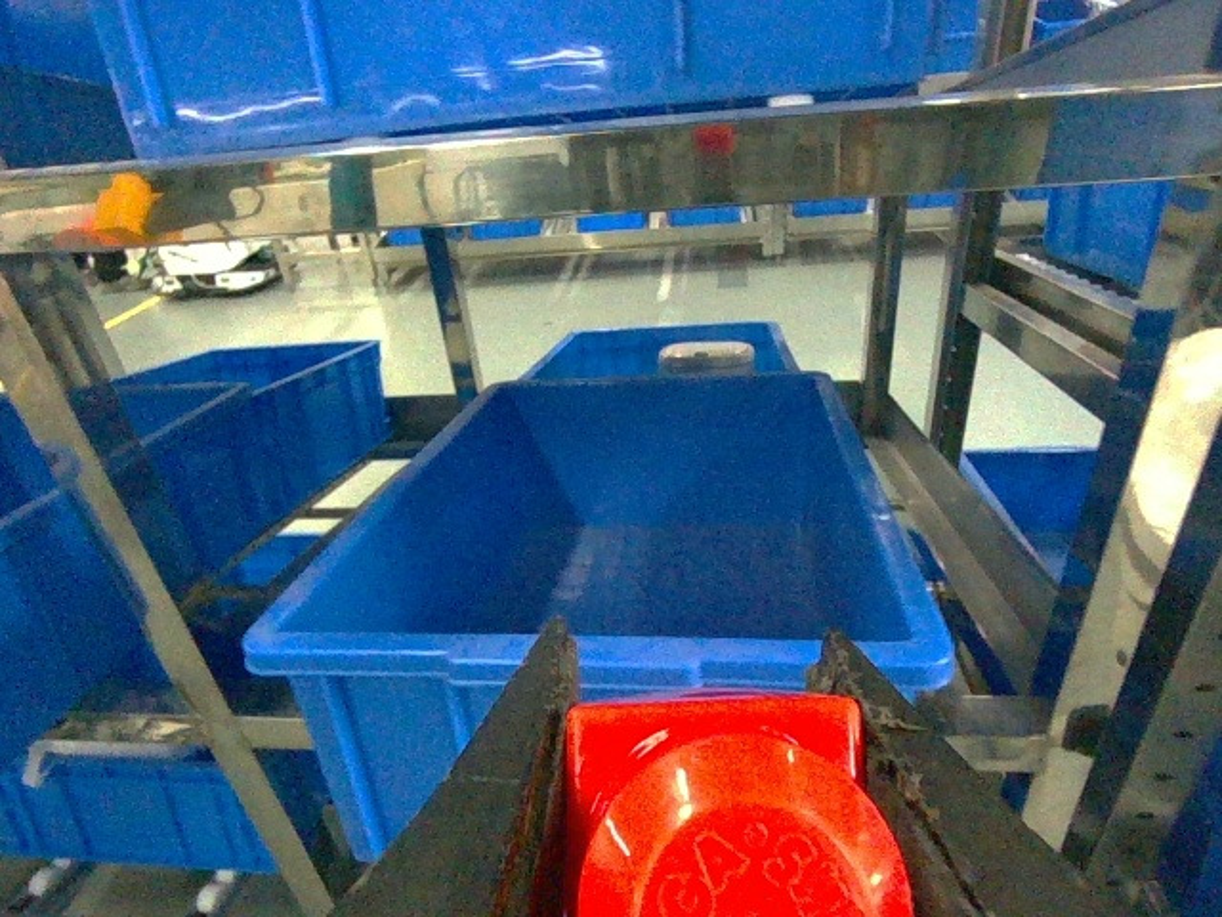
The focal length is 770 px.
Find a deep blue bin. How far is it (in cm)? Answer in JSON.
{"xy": [631, 516], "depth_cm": 84.0}
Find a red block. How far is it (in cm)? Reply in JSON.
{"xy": [716, 812], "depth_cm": 6.6}
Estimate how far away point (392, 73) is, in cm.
39.2
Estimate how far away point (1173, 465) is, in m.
0.41
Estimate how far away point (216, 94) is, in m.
0.40
